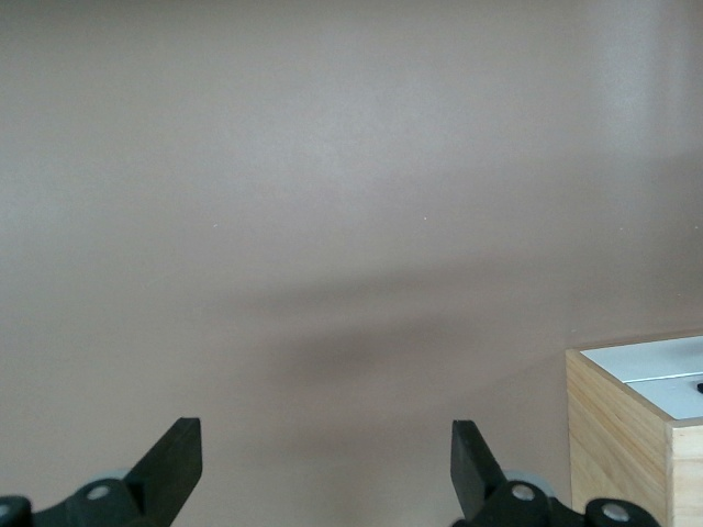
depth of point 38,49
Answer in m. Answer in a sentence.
Point 38,49 is at a depth of 0.522 meters.
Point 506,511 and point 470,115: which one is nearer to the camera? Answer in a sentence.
Between point 470,115 and point 506,511, the nearer to the camera turns out to be point 506,511.
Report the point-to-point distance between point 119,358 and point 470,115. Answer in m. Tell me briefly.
Straight-line distance, point 119,358 to point 470,115: 0.571 meters.
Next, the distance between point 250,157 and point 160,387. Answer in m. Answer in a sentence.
The segment joining point 250,157 and point 160,387 has a length of 0.339 meters.
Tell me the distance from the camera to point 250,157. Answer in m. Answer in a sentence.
In camera coordinates, point 250,157 has a depth of 0.544 meters.
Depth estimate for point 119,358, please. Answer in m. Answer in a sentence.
The depth at point 119,358 is 0.582 meters.
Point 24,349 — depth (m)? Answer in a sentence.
Along the camera's viewing axis, point 24,349 is 0.579 meters out.
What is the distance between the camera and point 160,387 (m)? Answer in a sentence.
Point 160,387 sits 0.589 meters from the camera.
